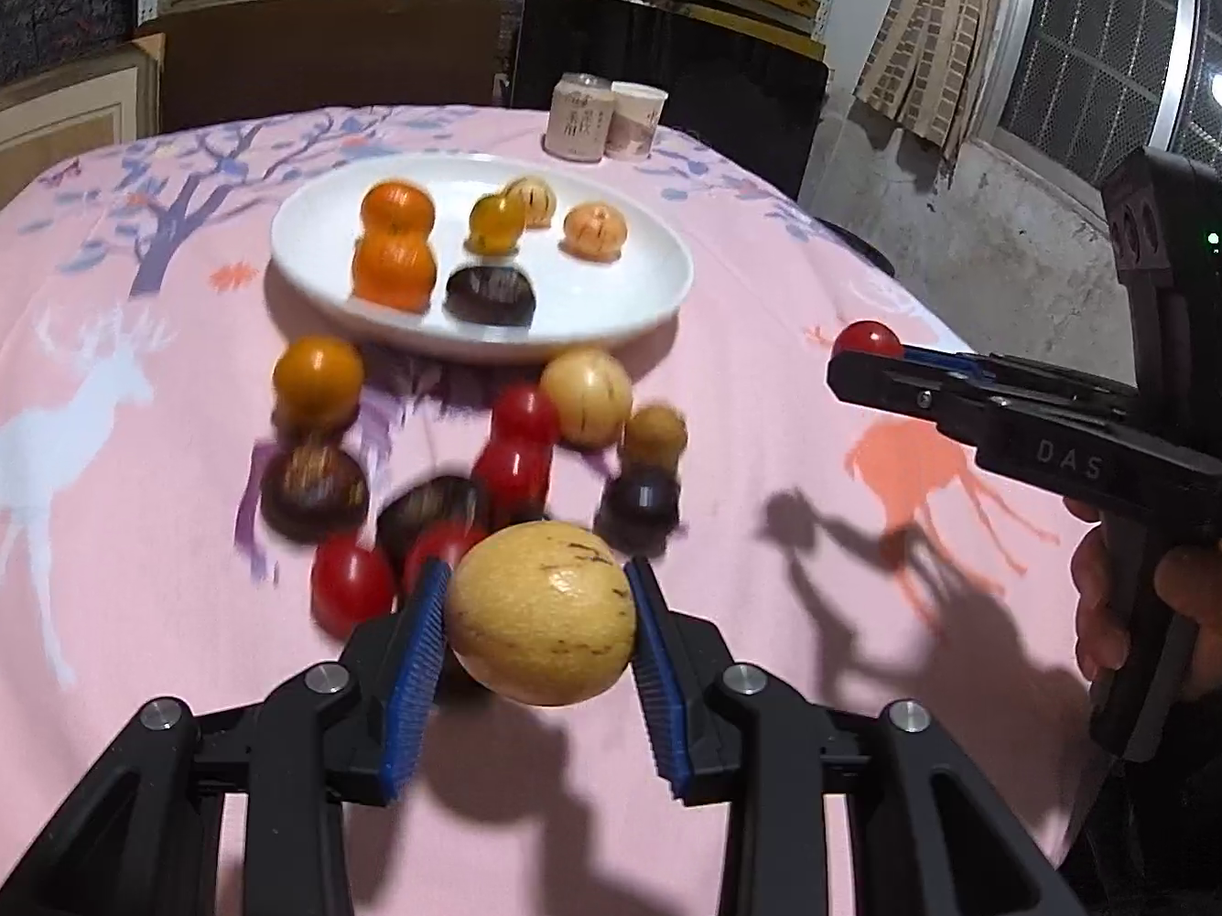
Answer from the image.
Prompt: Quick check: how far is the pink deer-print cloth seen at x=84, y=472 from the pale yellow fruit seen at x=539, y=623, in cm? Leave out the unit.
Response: 21.7

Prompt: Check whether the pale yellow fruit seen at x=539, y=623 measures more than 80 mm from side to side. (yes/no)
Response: No.

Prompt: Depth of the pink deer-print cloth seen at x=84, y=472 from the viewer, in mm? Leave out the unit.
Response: 187

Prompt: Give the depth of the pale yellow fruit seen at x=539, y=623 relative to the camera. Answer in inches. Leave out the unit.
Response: 3.7

